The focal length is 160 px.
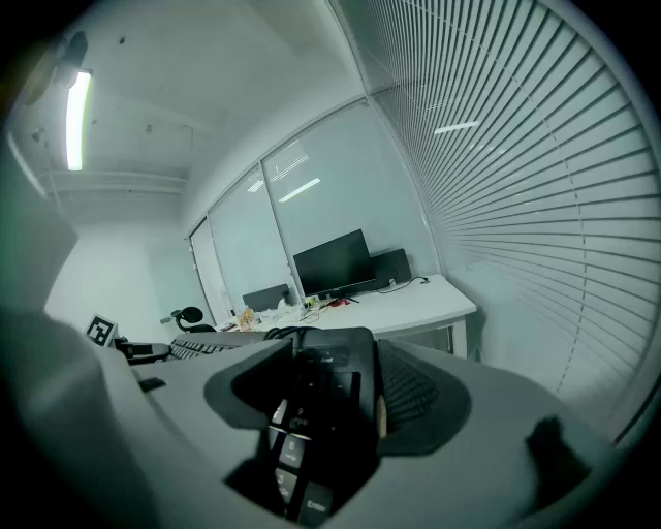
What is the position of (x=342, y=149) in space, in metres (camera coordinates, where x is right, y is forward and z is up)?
(0.077, 1.140, 0.981)

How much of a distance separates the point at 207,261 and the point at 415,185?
10.256 feet

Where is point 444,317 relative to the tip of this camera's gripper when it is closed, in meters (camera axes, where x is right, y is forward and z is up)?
(0.443, 0.416, -0.151)

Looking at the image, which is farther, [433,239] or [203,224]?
[203,224]

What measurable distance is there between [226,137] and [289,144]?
1158 mm

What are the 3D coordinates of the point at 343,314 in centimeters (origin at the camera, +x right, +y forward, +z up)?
(6.3, 93.7, -30.1)

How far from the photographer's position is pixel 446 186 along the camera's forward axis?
0.604 metres

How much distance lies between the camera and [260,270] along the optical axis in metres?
1.706

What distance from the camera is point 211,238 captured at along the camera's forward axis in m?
2.047

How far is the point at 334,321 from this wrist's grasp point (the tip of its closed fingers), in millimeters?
811

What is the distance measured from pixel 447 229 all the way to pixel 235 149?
2452 millimetres

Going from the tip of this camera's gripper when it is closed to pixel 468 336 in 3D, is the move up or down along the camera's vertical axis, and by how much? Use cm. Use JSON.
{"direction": "down", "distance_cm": 26.1}

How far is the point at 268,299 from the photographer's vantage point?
5.534ft

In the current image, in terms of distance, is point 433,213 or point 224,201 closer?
point 433,213

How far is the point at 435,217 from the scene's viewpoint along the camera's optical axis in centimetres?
90.7

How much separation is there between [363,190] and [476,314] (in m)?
1.088

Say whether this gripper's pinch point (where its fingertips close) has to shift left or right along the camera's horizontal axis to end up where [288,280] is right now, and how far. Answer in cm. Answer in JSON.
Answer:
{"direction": "left", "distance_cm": 44.8}

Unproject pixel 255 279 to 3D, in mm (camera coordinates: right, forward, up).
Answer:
(-933, 1768, -165)

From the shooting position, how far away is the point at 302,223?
1405mm

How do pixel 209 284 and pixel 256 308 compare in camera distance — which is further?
pixel 209 284

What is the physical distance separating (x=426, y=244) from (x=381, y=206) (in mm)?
436

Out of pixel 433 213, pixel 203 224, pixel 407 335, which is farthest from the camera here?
pixel 203 224

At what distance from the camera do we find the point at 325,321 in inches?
35.76

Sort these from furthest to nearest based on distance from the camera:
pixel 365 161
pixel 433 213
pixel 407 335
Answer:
pixel 365 161, pixel 433 213, pixel 407 335

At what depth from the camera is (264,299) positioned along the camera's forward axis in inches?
67.31

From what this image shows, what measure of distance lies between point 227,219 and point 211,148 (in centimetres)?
117.4

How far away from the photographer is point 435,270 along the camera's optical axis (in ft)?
3.429
